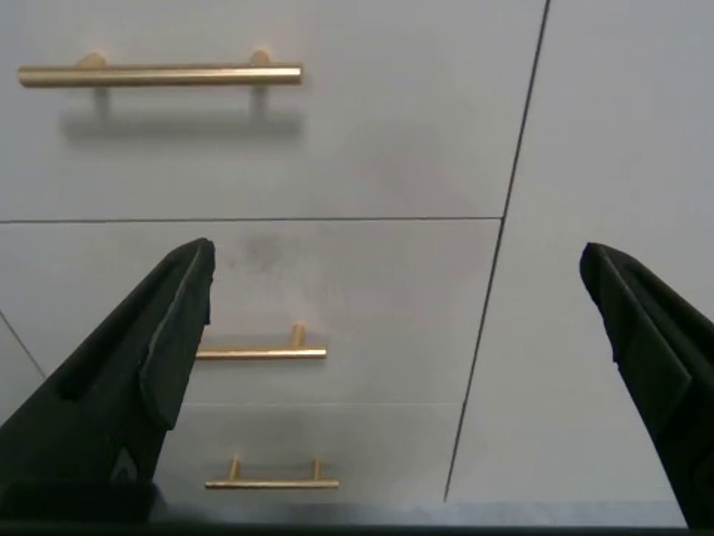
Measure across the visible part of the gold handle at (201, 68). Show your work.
Actual size ~ 15.5 cm
Opposite edges: (18, 70), (302, 68)
Size in the image = sqrt((302 - 18)**2 + (70 - 68)**2) = 284 px
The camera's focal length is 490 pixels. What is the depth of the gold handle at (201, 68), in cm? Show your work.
Distance from the camera = focal length * actual size / size in the image = 490 * 15.5 / 284 = 26.7 cm
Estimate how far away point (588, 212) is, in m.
0.391
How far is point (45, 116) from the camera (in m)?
0.306
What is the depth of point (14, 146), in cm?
31.8
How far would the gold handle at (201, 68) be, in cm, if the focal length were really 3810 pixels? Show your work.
Distance from the camera = focal length * actual size / size in the image = 3810 * 15.5 / 284 = 207.9 cm
